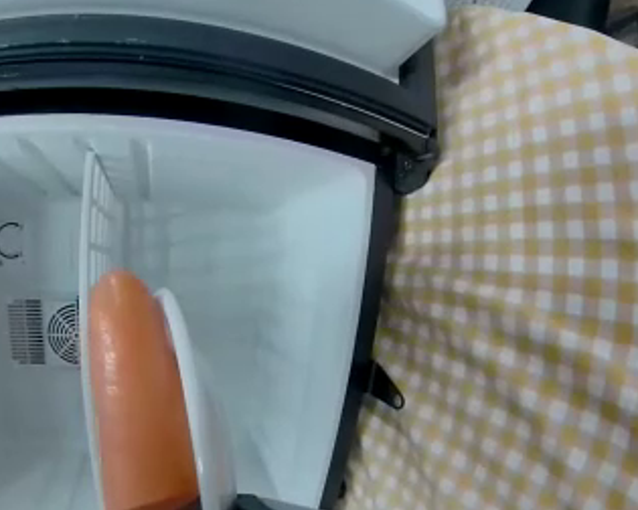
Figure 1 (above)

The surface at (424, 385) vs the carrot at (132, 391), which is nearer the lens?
the carrot at (132, 391)
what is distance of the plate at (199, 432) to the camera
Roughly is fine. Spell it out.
eight centimetres
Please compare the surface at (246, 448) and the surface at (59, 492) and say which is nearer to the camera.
the surface at (59, 492)
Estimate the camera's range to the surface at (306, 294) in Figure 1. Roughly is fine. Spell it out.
thirty centimetres
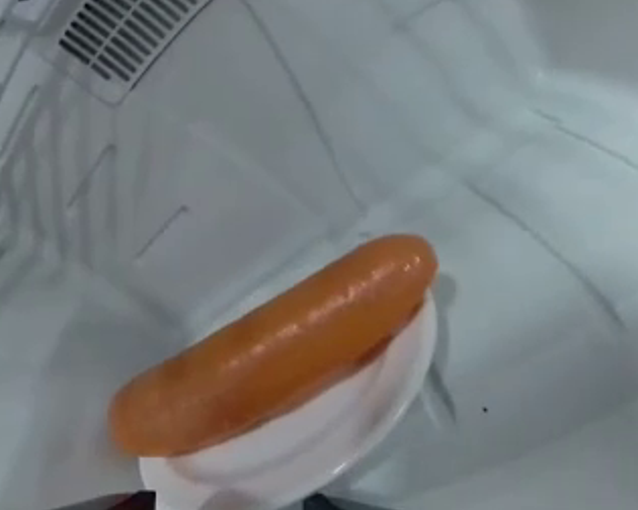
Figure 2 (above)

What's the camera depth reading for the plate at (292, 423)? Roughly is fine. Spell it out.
twelve centimetres
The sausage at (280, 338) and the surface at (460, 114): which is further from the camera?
the surface at (460, 114)
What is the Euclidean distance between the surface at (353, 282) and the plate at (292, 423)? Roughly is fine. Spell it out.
seven centimetres
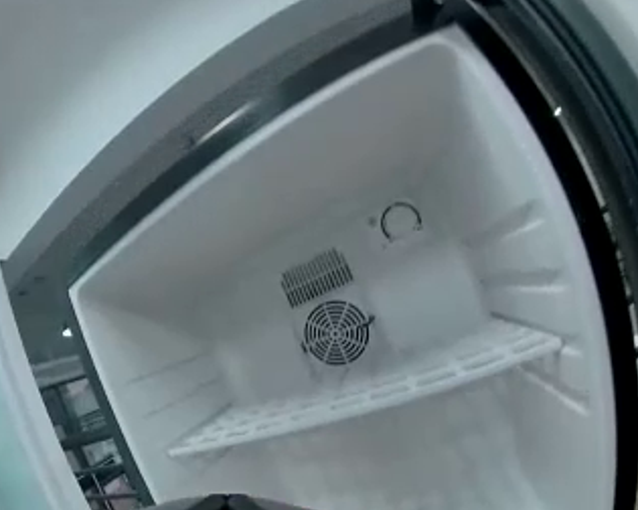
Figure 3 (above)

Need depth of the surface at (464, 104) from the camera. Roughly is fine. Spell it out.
seventeen centimetres
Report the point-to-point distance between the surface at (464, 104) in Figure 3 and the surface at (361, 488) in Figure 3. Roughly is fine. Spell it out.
forty-three centimetres
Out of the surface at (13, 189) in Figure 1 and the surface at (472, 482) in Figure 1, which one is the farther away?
the surface at (13, 189) in Figure 1
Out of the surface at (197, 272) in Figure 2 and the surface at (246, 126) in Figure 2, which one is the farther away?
the surface at (197, 272) in Figure 2
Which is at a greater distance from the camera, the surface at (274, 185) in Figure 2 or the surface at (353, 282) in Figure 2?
the surface at (274, 185) in Figure 2
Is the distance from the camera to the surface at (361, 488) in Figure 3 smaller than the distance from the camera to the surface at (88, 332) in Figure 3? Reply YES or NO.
NO
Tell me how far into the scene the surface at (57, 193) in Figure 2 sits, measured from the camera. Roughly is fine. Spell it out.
sixteen centimetres
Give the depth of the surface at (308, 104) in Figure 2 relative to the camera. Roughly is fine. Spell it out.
seventeen centimetres
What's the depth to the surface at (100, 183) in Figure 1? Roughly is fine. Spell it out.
twenty centimetres
